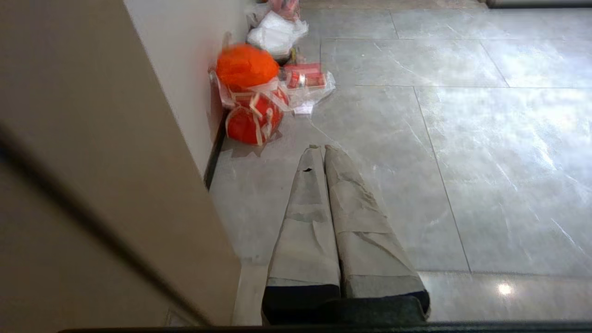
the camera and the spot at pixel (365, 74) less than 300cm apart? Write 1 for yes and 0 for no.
1
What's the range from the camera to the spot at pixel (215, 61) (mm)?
About 1024mm from the camera.
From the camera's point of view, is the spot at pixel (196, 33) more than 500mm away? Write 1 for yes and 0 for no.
1
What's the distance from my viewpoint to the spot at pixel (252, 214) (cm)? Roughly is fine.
The camera is 91cm from the spot at pixel (252, 214).
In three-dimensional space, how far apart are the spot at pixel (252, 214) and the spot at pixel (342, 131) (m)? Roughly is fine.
roughly 0.46m
